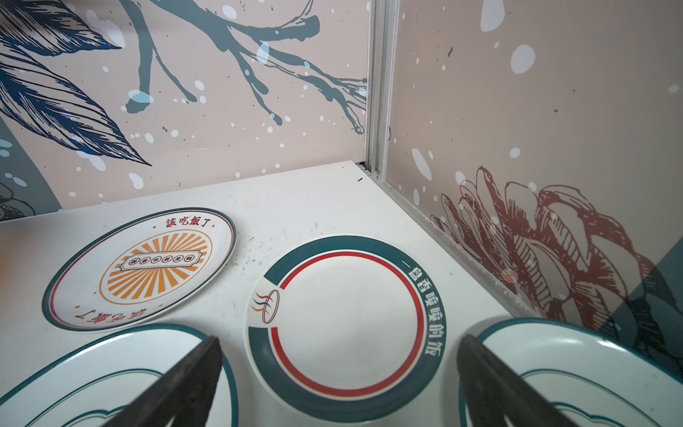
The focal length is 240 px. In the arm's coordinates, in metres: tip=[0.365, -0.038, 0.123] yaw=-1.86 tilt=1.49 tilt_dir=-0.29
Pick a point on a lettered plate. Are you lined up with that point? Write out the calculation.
Lettered plate: pixel (86, 386)
Spot straight below the gripper: below the image
Gap right in the image ≈ -0.197 m
Gap up in the image ≈ 0.039 m
Image right, in the arm's axes = (cos(yaw), sin(yaw)) = (cos(-1.86), sin(-1.86)) = (-0.285, -0.958)
Image up, in the arm's axes = (-sin(yaw), cos(yaw)) = (0.958, -0.285)
Move = gap right × image right + gap up × image up = -0.197 × (-0.285, -0.958) + 0.039 × (0.958, -0.285) = (0.094, 0.178) m
Target = tip + move = (0.365, -0.038) + (0.094, 0.178) = (0.459, 0.140) m
Length of the move = √(0.094² + 0.178²) = 0.201 m
Lined up (within 0.02 m)? 0.201 ≥ 0.02, so no
